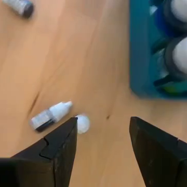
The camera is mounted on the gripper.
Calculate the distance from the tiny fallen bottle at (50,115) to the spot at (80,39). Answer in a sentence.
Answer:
The segment joining the tiny fallen bottle at (50,115) and the spot at (80,39) has a length of 10.6 cm.
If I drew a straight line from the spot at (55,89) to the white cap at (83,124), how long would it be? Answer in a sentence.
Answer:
The spot at (55,89) and the white cap at (83,124) sit about 5.4 cm from each other.
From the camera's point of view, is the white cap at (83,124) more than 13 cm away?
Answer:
Yep.
